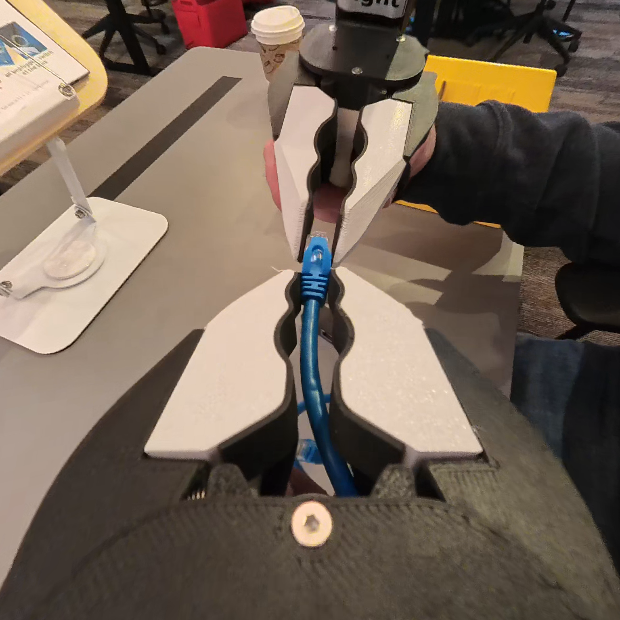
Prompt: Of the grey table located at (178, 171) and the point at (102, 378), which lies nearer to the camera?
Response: The point at (102, 378), I think.

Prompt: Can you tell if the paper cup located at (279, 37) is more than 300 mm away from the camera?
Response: Yes

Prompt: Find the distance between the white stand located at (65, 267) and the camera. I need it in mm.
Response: Estimated at 413 mm.

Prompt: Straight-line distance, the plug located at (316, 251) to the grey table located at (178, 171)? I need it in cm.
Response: Roughly 48.1 cm in a straight line.

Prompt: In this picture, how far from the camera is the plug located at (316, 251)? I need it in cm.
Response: It's about 13.9 cm away.

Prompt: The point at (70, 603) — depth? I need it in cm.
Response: Somewhere near 4.3 cm.

